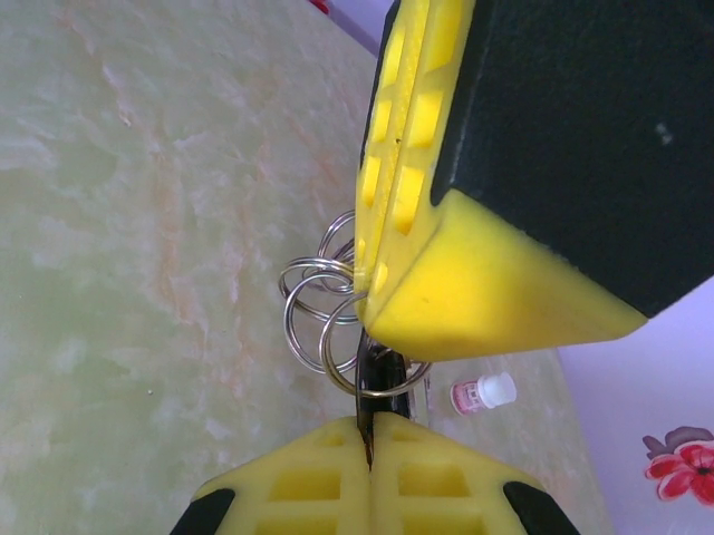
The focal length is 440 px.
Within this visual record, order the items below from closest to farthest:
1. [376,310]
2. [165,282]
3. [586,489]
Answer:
[376,310] → [165,282] → [586,489]

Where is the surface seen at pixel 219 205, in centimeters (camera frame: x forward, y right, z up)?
(28.9, -9.4, 4.2)

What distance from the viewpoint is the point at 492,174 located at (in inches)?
1.96

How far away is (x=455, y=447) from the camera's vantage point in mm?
75

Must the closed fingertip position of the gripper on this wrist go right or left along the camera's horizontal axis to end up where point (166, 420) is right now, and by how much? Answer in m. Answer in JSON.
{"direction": "left", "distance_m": 0.096}

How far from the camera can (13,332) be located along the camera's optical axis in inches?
7.15

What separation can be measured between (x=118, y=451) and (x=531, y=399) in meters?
0.442

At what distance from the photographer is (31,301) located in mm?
191

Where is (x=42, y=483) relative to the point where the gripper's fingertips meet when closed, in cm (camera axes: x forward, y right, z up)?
(7.6, -12.6, -4.8)

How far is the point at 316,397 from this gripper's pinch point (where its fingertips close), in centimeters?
19.7

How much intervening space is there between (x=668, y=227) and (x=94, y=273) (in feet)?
0.769

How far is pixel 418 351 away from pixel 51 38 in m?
0.296

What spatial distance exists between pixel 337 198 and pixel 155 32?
7.27 inches

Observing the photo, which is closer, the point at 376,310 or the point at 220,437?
the point at 376,310

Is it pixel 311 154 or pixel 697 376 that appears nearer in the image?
pixel 311 154

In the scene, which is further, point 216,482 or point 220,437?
point 220,437

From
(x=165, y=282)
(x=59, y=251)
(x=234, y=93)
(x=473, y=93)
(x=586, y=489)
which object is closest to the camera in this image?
(x=473, y=93)

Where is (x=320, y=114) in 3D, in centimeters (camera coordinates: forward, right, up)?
(42.6, -3.9, 15.1)

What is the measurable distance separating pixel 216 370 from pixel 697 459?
1.861 ft

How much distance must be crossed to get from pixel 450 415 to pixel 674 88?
1.191 feet

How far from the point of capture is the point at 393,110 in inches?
2.81

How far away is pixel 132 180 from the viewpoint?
250mm

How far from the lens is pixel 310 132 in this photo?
40.0 cm

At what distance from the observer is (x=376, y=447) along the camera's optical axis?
0.075 m

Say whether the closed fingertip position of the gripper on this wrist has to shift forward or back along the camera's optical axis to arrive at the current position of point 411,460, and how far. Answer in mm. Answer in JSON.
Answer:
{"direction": "back", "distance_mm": 21}

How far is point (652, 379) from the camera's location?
0.553 meters

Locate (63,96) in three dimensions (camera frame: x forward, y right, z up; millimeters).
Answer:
(240, -166, 96)
